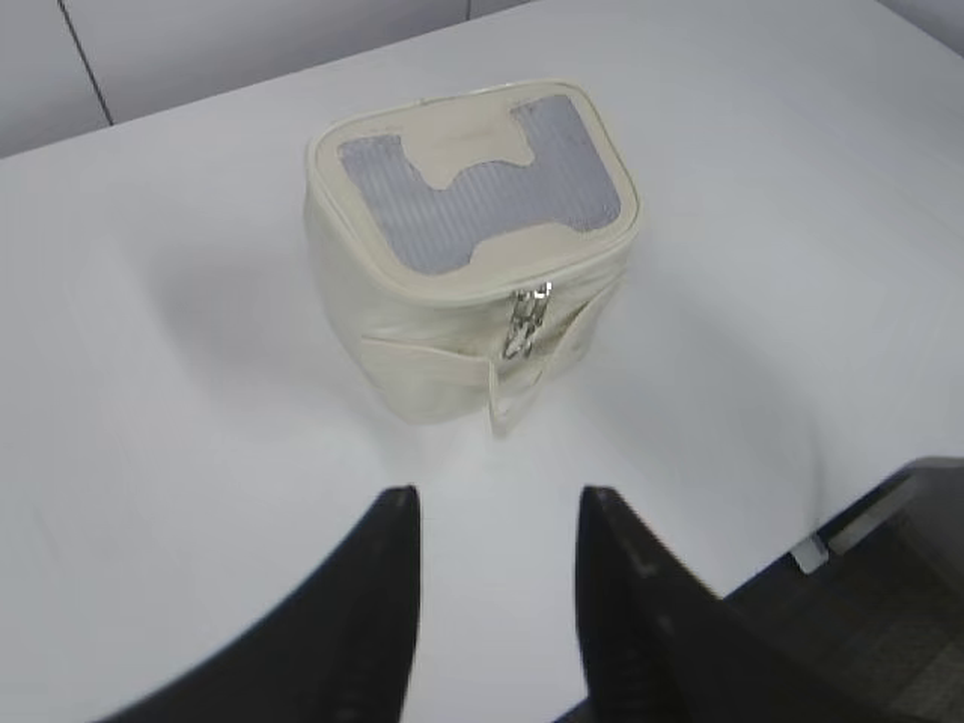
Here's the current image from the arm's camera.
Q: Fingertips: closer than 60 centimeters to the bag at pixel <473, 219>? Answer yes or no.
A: yes
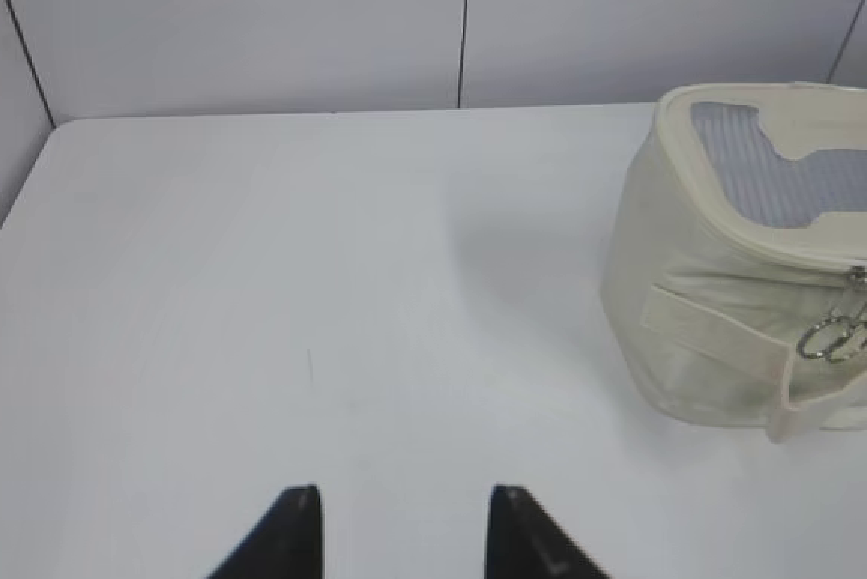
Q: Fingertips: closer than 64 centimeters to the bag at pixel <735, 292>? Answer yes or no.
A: yes
